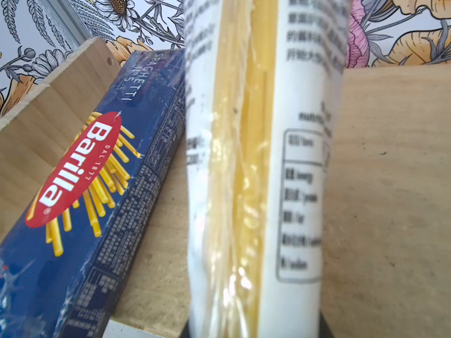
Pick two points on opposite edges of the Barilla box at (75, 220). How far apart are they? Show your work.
Physical size: about 6.3 cm
Edge pixels: (37, 193), (132, 260)
Size in pixels = sqrt((132 - 37)^2 + (260 - 193)^2) = 116 px
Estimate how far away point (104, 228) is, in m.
0.136
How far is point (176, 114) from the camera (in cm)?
19.9
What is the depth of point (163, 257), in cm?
15.3
